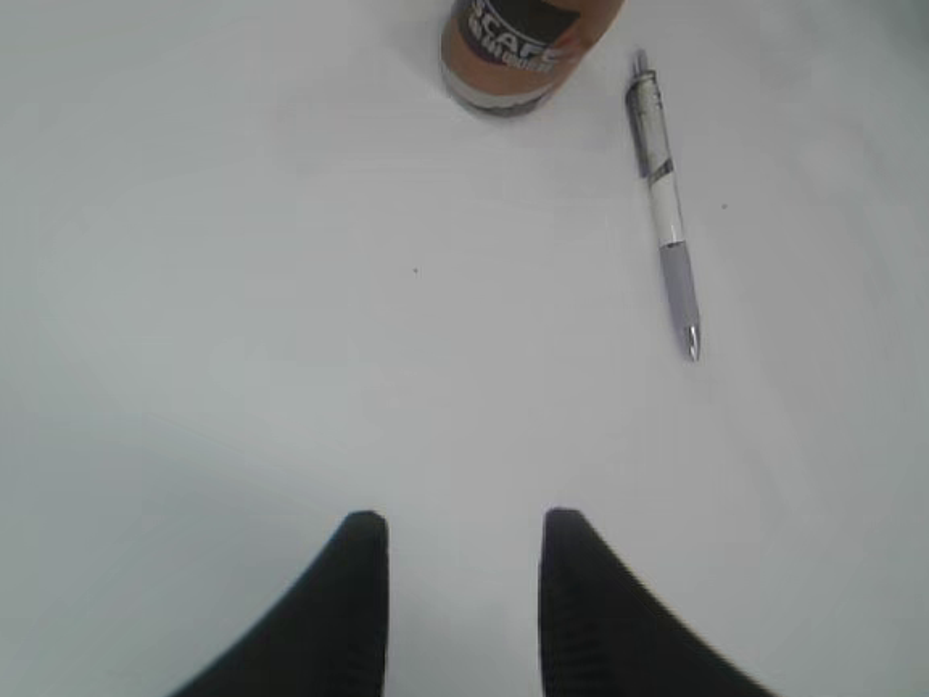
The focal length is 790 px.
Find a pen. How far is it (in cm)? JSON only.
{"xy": [646, 111], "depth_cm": 37.1}
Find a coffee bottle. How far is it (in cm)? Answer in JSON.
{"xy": [509, 52], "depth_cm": 30.6}
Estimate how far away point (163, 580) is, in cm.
30.5
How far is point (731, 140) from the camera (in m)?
0.389
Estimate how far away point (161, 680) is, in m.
0.300
